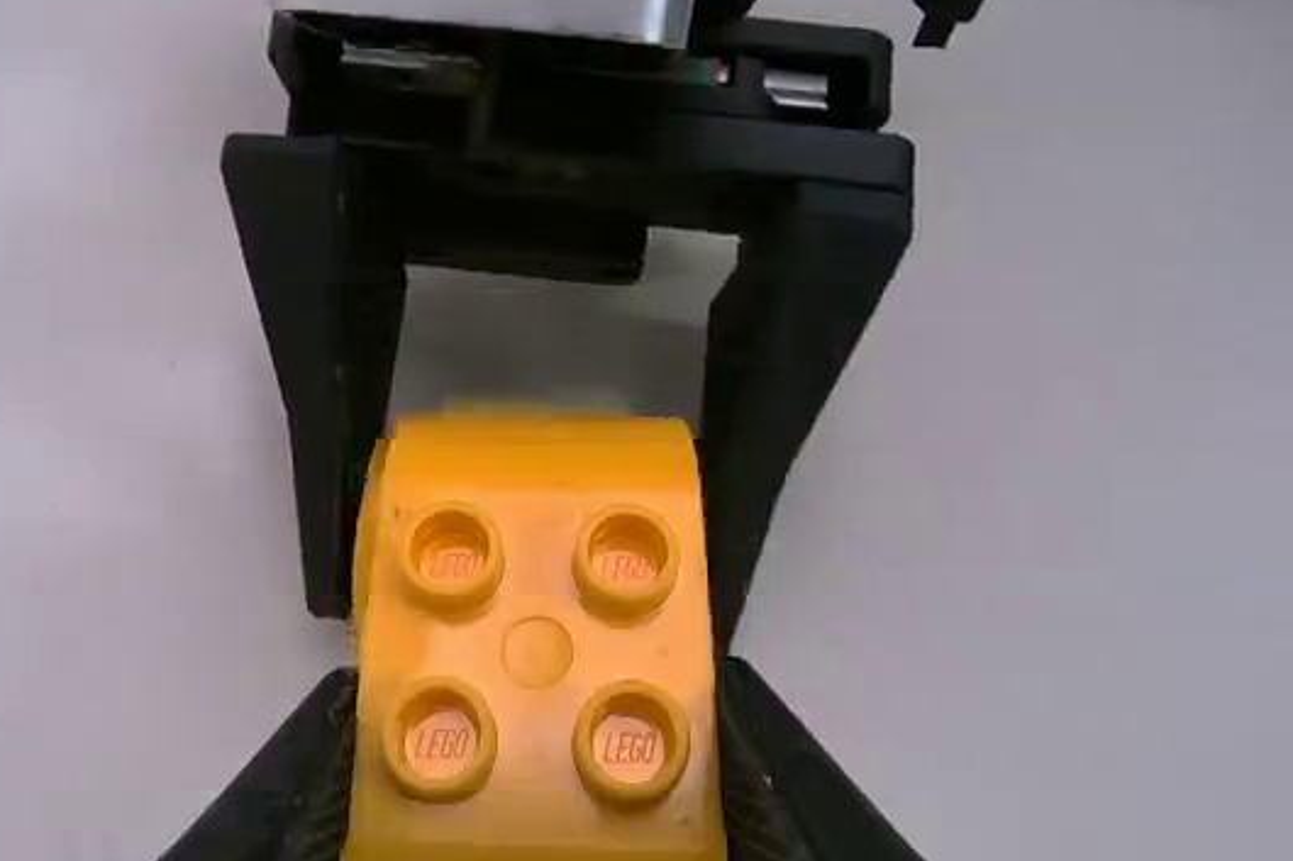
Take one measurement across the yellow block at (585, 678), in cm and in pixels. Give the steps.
Actual size ≈ 3.2 cm
Edges: (359, 678), (713, 678)
Size in pixels = 713 − 359 = 354 px
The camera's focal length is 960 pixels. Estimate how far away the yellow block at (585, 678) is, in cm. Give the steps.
Depth = focal length × actual size / size in pixels = 960 × 3.2 / 354 = 8.7 cm
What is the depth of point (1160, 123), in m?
0.274
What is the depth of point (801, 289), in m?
0.144
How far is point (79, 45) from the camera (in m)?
0.286
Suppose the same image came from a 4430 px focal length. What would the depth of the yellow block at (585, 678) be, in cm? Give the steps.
Depth = focal length × actual size / size in pixels = 4430 × 3.2 / 354 = 40.0 cm
